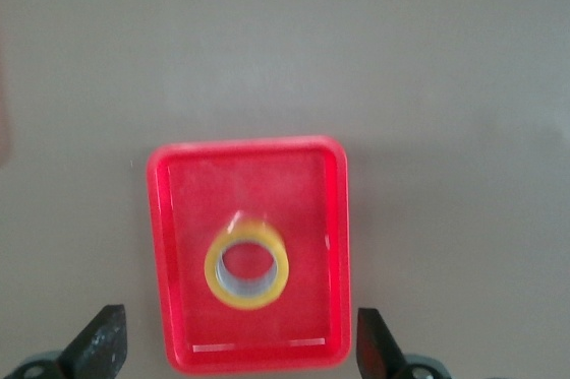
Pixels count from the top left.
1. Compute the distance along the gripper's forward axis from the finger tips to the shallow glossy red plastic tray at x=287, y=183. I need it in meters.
0.392 m in the pointing direction.
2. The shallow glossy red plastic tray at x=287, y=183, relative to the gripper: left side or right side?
For the shallow glossy red plastic tray at x=287, y=183, it's right.
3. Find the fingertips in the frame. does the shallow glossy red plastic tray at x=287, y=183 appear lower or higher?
In the frame, the shallow glossy red plastic tray at x=287, y=183 appears higher than the fingertips.
